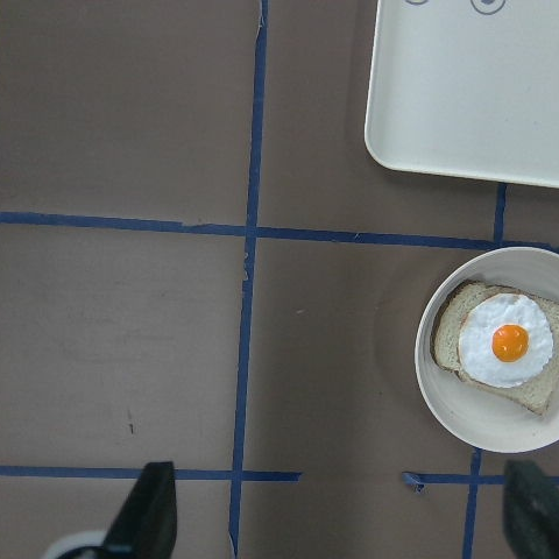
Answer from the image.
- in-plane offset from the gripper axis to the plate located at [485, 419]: 17.8 cm right, 12.0 cm down
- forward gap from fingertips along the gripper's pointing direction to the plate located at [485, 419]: 36.5 cm
